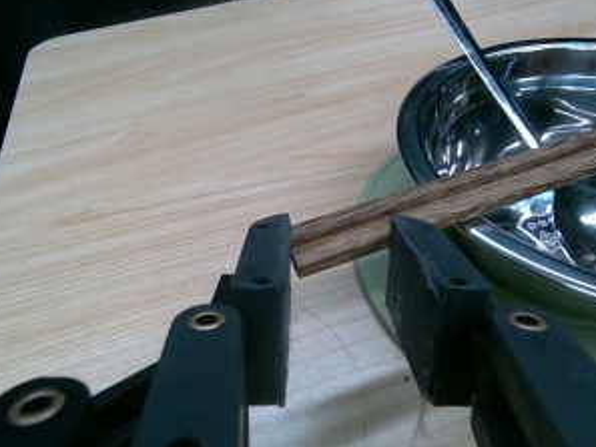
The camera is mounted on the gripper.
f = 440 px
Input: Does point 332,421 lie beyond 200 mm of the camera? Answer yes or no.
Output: No
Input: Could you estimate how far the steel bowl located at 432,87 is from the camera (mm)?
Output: Roughly 166 mm
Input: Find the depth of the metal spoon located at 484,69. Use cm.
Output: Roughly 17.3 cm
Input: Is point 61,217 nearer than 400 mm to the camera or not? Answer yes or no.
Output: Yes
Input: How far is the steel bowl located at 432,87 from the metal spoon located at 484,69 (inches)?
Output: Roughly 1.0 in
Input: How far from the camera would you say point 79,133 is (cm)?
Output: Roughly 25.6 cm
